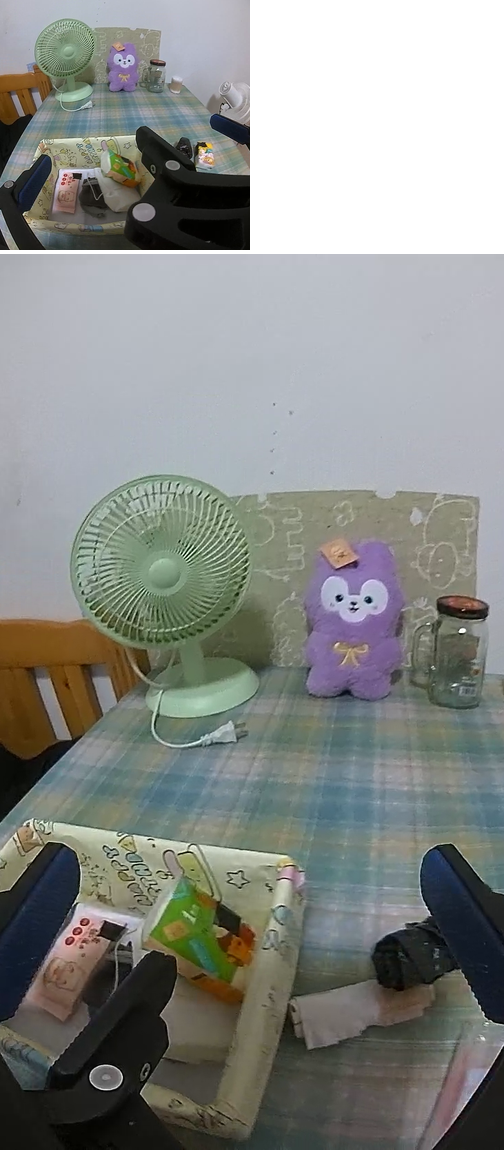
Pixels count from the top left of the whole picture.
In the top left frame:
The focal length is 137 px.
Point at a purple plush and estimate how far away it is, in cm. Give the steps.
Location: (123, 68)
Edge pixels: (107, 67), (138, 66)
Size in the image = √((138 − 107)² + (67 − 66)²) = 31 px
Actual size ≈ 13.3 cm
Distance from the camera = focal length × actual size / size in the image = 137 × 13.3 / 31 = 58.8 cm
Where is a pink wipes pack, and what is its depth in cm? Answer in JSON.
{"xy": [65, 192], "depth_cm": 22.7}
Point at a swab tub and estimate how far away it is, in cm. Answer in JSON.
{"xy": [175, 85], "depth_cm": 56.3}
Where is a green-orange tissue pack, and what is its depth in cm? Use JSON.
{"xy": [121, 169], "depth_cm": 20.6}
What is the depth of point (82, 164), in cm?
26.3
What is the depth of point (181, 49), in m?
0.57
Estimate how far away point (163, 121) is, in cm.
42.1
